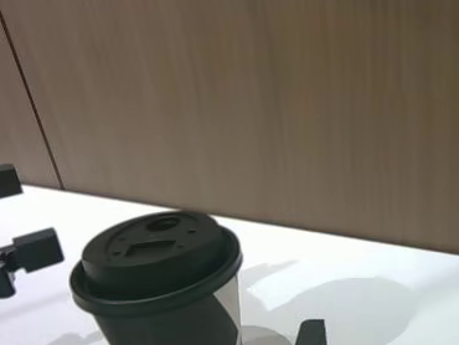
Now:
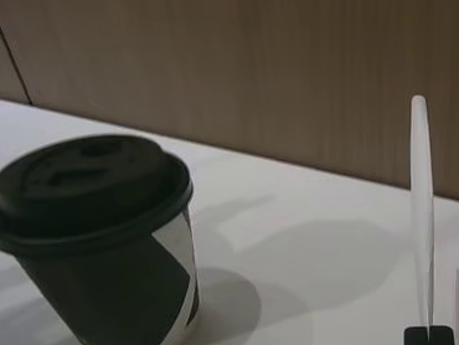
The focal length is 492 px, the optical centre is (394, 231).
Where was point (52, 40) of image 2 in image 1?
[90, 132]
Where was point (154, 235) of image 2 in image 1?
[215, 295]
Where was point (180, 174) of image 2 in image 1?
[231, 243]
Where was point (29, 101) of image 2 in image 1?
[61, 186]
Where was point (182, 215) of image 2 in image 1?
[235, 278]
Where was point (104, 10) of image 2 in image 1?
[140, 105]
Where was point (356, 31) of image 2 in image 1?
[366, 114]
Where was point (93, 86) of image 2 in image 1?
[125, 170]
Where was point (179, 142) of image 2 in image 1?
hidden
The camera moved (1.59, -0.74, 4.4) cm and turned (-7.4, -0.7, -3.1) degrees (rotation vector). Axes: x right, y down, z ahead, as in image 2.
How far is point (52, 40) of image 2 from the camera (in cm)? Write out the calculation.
In image 1: (90, 132)
Lens distortion: too large to triangulate
Estimated depth ~ 48.0 cm
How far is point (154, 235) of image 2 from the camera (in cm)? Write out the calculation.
In image 1: (215, 295)
Lens distortion: small
Corrected for the turn = (215, 295) rotated by (7.4, 0.7, 3.1) degrees = (222, 222)
Parallax in x = 222 - 154 = 68 px
Pixels from centre = 222 - 394 = -172 px
Depth = (focal length * move right - pixels from centre * move ahead) / parallax = (492 * 1.59 - (-172) * 4.4) / 68 = (782.28 - (-756.8)) / 68 = 1539.08 / 68 = 22.6 cm
